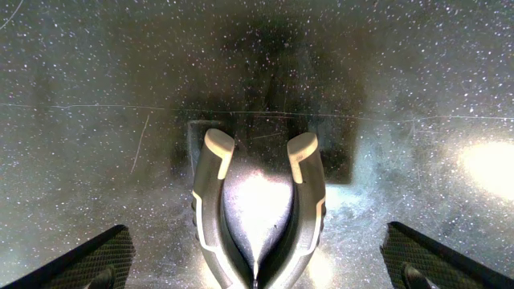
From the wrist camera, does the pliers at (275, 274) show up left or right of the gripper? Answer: Right
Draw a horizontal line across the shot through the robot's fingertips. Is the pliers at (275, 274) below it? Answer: Yes
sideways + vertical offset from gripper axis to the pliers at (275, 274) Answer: 1.0 cm right and 3.4 cm down
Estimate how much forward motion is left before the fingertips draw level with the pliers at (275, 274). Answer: 1.2 cm
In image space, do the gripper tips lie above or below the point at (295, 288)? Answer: Above
